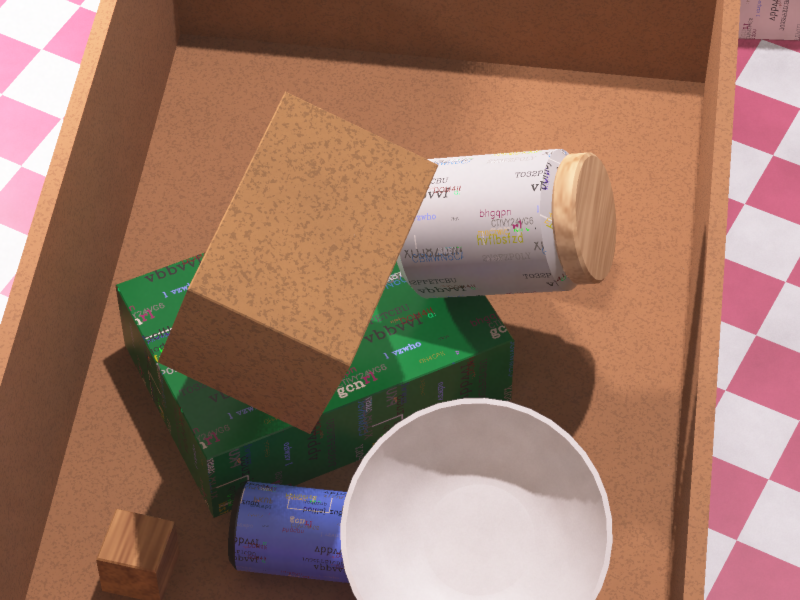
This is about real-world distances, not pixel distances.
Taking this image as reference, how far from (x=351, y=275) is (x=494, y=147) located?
37.0 cm

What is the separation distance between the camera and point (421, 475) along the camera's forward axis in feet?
4.389

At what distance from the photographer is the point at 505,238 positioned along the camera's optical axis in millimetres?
1354

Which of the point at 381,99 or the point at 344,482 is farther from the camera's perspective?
the point at 381,99

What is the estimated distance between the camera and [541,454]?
1324 millimetres

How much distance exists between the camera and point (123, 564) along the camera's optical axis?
1.348 metres

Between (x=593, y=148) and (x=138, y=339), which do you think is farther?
(x=593, y=148)

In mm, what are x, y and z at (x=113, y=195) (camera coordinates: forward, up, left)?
(1504, 68, 187)

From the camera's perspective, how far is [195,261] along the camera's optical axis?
1456mm

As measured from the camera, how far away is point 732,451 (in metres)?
1.444

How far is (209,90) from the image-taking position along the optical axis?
163.6 centimetres

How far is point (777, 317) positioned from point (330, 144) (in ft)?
1.231

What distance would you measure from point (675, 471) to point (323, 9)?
434mm

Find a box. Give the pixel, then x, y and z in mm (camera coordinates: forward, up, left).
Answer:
(298, 263), at (1250, 20, 55)

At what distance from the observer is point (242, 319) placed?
1232 mm

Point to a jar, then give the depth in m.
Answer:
[512, 225], 1.351 m

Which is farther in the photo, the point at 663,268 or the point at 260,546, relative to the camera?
the point at 663,268

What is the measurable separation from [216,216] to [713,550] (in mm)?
411

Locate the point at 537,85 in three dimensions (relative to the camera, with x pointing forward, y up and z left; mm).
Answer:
(1638, 152, -98)
